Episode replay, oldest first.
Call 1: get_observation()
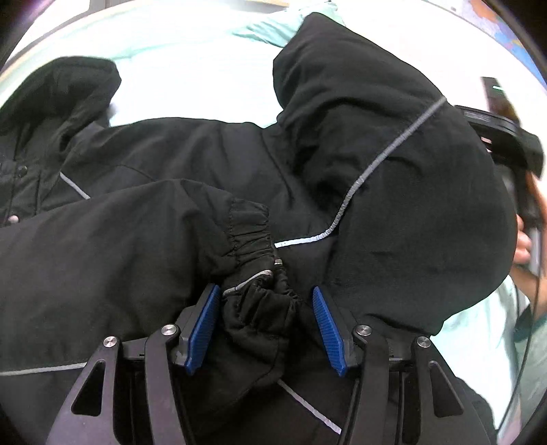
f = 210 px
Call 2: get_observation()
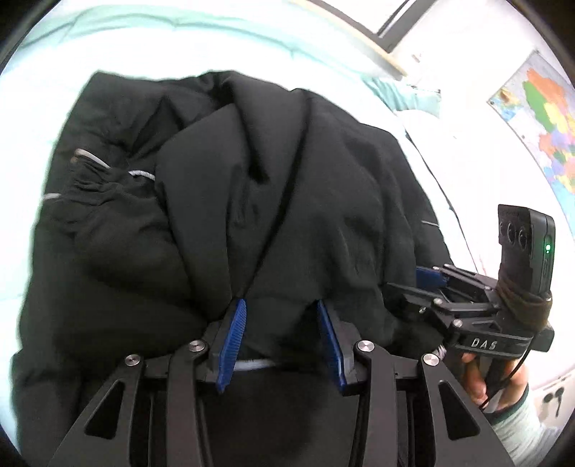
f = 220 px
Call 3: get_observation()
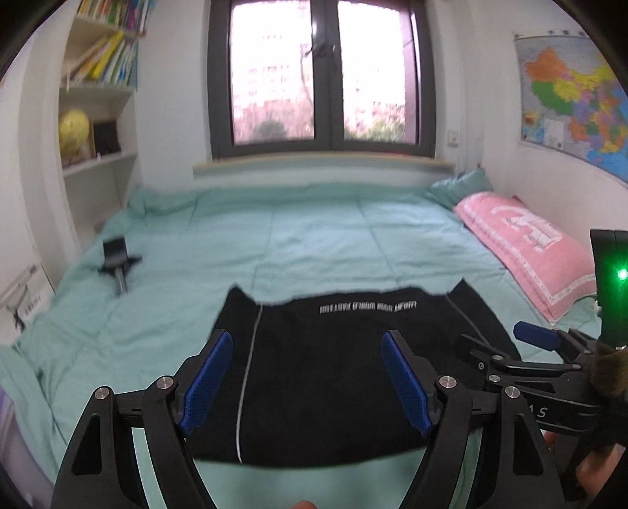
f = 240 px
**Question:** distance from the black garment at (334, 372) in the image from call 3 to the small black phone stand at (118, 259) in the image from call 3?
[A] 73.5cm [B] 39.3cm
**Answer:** A

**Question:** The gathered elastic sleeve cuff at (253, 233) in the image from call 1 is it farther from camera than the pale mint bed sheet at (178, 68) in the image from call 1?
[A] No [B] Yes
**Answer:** A

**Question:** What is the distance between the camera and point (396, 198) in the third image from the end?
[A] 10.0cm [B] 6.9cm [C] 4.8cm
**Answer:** A

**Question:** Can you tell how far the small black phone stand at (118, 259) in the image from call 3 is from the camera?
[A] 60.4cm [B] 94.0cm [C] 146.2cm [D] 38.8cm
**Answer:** A

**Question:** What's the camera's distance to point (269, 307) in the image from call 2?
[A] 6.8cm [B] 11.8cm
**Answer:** B

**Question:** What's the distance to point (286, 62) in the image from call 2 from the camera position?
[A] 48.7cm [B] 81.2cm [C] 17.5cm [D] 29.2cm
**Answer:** A

